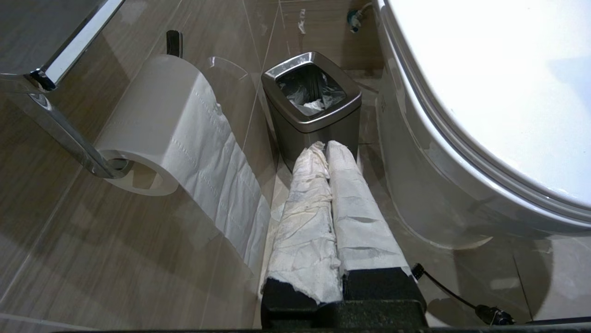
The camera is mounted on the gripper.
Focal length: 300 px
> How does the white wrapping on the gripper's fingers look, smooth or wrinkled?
Wrinkled and creased
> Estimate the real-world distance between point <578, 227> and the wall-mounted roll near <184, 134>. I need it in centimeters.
43.5
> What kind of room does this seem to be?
It looks like a bathroom with tiled walls and a toilet.
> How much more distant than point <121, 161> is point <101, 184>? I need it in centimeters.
5.7
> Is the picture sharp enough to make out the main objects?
Yes, fairly sharp
